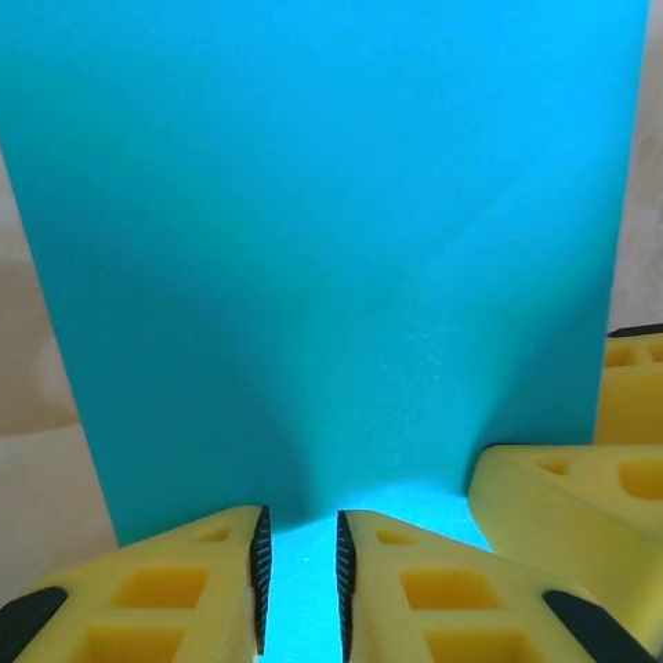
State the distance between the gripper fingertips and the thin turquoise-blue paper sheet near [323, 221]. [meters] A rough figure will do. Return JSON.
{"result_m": 0.05}
